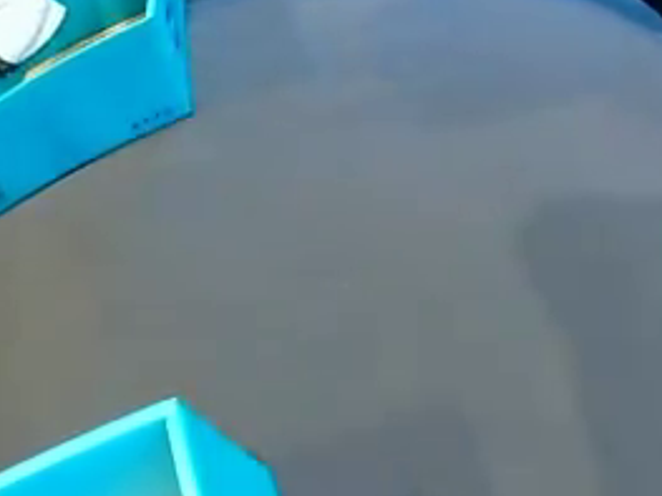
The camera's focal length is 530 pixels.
**Question:** closest to cam between point (288, 127) and point (101, 416)?
**Answer:** point (101, 416)

**Question:** How far off is point (300, 253) from whoever took this picture, in inches? Number only.
**Answer:** 17.7

**Question:** Guess how far point (353, 265) is from the lens. Measure in inches. Number only.
**Answer:** 17.0

**Question:** Is point (283, 328) nearer than 40 inches to the camera or not? (yes/no)
**Answer:** yes

**Question:** is point (323, 232) further away than 13 inches from cam
(yes/no)
**Answer:** yes

**Question:** Depth reading at point (476, 451), in inches? Number only.
**Answer:** 12.9

